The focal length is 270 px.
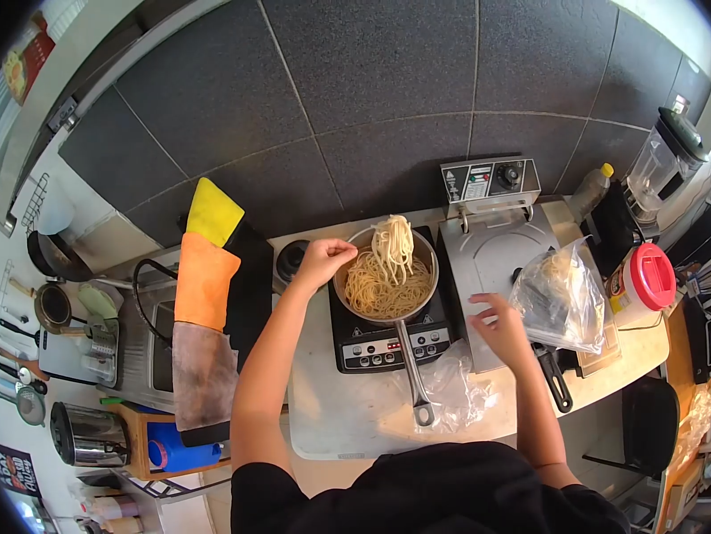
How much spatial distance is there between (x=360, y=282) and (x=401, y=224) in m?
0.24

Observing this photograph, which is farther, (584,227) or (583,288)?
(584,227)

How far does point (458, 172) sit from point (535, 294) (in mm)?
285

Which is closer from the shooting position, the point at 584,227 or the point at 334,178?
the point at 334,178

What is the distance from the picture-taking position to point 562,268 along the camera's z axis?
404 mm

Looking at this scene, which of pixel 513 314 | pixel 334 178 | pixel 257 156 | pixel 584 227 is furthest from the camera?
pixel 584 227

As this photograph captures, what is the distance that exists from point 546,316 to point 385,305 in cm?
34.3

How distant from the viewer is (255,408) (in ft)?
0.98

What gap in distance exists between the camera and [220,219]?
1.579 feet

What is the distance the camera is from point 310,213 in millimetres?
680

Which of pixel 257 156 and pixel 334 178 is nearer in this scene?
pixel 257 156

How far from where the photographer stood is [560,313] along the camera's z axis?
399 millimetres

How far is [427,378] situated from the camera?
52.3cm

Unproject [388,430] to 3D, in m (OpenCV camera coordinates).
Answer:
(0.072, 0.371, 0.538)

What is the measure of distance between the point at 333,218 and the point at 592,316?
633mm

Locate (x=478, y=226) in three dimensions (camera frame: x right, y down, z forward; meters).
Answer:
(0.268, -0.090, 0.551)

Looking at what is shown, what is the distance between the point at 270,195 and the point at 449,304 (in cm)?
48.0

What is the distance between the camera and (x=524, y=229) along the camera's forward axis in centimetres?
52.7

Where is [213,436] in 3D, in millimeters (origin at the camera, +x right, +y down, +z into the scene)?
(-246, 285, 353)

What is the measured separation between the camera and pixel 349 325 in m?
0.62

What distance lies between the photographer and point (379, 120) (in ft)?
1.46

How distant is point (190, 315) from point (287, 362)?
7.09 inches

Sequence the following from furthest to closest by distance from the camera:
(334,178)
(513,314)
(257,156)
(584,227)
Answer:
(584,227) → (334,178) → (257,156) → (513,314)
